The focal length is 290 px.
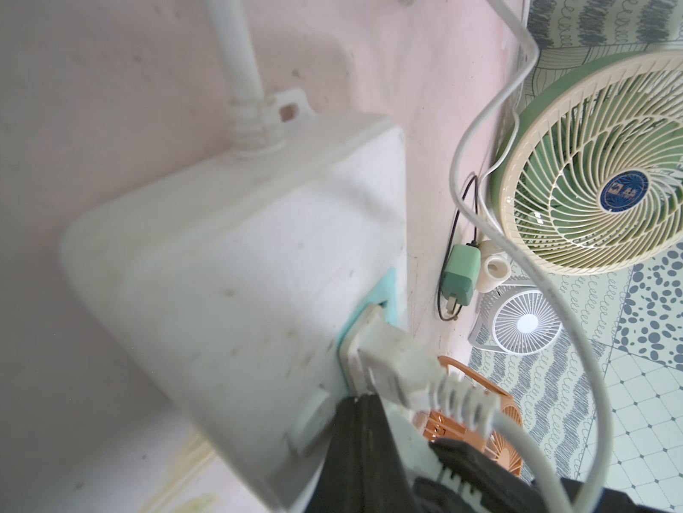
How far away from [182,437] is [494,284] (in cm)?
37.4

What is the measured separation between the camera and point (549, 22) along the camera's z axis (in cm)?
33.2

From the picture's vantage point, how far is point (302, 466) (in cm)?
8.4

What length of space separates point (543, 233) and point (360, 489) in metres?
0.372

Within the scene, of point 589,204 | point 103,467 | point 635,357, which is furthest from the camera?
point 635,357

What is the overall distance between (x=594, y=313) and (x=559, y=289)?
78mm

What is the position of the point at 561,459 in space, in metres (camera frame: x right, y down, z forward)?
(0.483, 0.415, 0.600)

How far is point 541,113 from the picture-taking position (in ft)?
0.894

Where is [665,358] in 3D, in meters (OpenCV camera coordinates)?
(0.654, 0.192, 0.534)

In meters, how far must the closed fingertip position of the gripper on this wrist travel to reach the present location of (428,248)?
0.152

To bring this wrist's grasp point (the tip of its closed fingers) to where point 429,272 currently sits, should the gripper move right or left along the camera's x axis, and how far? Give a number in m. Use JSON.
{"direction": "right", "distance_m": 0.068}

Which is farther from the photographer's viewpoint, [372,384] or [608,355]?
[608,355]

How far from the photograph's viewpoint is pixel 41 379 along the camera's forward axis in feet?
0.180

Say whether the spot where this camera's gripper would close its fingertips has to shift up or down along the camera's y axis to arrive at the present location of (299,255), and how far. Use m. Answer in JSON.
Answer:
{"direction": "up", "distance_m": 0.049}

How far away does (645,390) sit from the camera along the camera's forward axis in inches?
21.37

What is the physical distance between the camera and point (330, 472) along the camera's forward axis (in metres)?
0.066

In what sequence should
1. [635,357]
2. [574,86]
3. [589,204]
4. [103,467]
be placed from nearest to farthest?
[103,467], [574,86], [589,204], [635,357]

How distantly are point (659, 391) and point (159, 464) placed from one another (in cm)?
84.4

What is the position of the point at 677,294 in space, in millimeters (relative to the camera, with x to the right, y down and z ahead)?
(687, 73, 537)

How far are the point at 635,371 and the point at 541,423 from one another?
21.6 centimetres

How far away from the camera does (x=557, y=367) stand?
62.7cm

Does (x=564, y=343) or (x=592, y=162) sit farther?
(x=564, y=343)

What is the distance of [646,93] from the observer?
0.244 m

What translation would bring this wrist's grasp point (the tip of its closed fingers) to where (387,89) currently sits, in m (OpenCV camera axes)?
(0.012, -0.113, 0.021)

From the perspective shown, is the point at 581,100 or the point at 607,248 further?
the point at 607,248

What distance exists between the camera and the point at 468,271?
26.6cm

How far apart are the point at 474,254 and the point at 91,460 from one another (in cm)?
28.2
